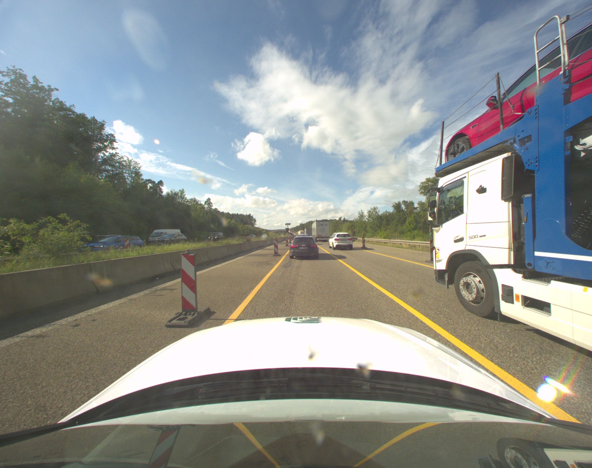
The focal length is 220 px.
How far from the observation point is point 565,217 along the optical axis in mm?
2522

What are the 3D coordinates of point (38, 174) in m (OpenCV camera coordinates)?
(-26.97, -5.91, 22.82)

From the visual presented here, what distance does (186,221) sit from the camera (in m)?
53.4

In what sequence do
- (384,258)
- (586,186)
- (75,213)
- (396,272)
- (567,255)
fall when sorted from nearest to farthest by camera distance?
(567,255) < (586,186) < (396,272) < (384,258) < (75,213)

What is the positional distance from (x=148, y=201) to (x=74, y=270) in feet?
130

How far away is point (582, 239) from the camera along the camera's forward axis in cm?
291

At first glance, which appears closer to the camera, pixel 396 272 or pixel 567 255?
pixel 567 255

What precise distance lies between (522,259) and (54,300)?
8853 millimetres

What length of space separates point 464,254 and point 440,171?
1831mm

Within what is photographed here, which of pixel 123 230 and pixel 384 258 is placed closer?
pixel 384 258

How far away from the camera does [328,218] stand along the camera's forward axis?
1664 inches

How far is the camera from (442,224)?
16.4 feet

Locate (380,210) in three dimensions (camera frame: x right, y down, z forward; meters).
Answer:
(24.29, -6.68, 67.33)

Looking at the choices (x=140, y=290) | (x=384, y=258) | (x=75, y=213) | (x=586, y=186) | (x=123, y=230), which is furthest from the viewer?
(x=123, y=230)

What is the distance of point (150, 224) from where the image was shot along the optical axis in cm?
3978

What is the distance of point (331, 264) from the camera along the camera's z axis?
10.9m

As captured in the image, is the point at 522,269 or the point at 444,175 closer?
the point at 522,269

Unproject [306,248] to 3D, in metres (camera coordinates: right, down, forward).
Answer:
(0.40, 0.95, 13.20)

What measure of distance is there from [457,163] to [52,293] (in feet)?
29.8

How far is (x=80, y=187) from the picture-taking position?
25853 mm

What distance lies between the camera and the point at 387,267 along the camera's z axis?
9.82 metres

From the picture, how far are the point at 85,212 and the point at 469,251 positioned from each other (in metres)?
35.5

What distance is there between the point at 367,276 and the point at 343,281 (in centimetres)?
132
